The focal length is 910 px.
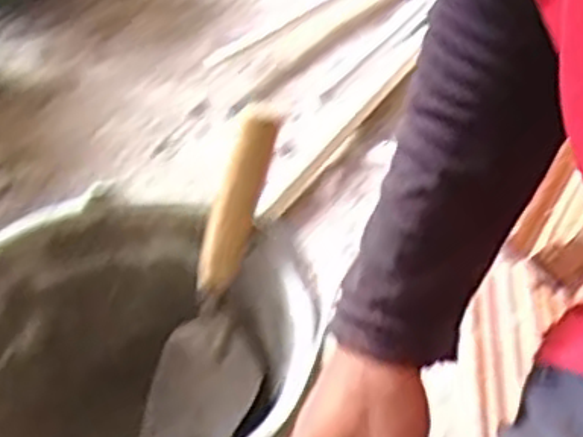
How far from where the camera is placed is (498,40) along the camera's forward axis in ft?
1.42

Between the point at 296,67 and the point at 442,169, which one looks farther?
the point at 296,67

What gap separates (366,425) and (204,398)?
0.847 ft

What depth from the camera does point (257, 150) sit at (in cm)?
62.1

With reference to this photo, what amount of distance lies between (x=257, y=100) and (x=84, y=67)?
0.23m

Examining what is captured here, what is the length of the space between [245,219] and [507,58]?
251mm

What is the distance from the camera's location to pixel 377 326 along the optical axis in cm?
43.6

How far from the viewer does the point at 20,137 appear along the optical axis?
100.1 cm

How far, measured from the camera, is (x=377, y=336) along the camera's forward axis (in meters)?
0.44

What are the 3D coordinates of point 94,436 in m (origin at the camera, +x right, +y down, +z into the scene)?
(-0.174, 0.193, 0.806)

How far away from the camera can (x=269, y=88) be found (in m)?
1.03

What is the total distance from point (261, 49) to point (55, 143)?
260mm

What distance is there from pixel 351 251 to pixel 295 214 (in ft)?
0.26

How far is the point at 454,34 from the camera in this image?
443 mm

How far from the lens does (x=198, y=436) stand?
657 millimetres

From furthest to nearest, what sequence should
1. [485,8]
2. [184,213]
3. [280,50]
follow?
[280,50] > [184,213] > [485,8]

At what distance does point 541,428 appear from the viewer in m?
0.39

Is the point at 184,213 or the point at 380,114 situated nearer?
the point at 184,213

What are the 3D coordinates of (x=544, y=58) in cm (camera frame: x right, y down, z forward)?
(12.3, -7.8, 44.0)

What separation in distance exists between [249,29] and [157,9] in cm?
14.2

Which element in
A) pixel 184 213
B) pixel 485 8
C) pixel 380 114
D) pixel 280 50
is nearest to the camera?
pixel 485 8

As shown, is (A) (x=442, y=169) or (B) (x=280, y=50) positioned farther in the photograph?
(B) (x=280, y=50)

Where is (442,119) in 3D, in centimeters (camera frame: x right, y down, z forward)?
(7.3, -4.8, 44.0)
